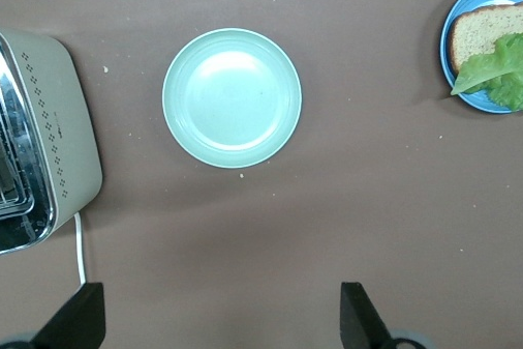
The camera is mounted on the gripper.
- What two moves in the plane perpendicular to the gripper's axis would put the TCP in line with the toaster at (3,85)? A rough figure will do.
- Left by 239 millimetres and up by 95 millimetres
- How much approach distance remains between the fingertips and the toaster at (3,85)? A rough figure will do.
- 248 millimetres
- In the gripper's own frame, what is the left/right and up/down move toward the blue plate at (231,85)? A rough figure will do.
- Left by 17 millimetres and up by 103 millimetres
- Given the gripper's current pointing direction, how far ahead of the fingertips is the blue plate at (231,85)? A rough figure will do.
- 433 millimetres
